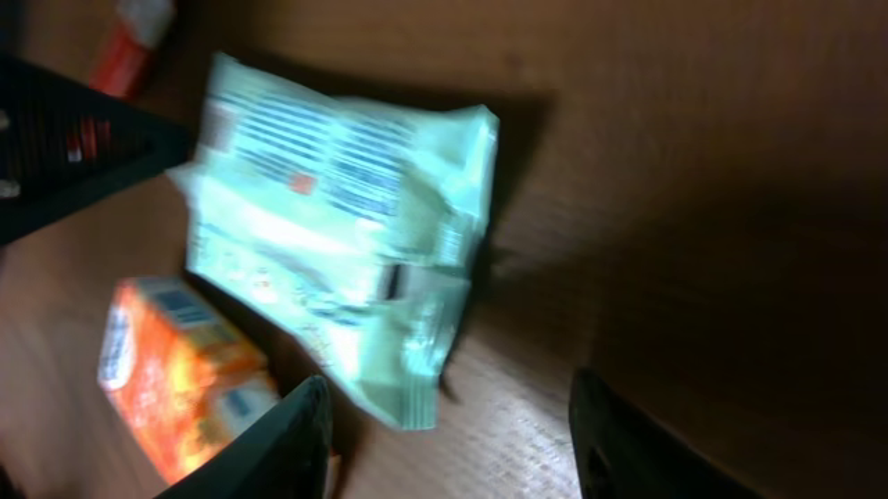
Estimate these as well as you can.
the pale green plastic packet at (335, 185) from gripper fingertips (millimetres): 60
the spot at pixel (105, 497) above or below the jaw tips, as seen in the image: below
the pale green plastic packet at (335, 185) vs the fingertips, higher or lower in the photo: higher
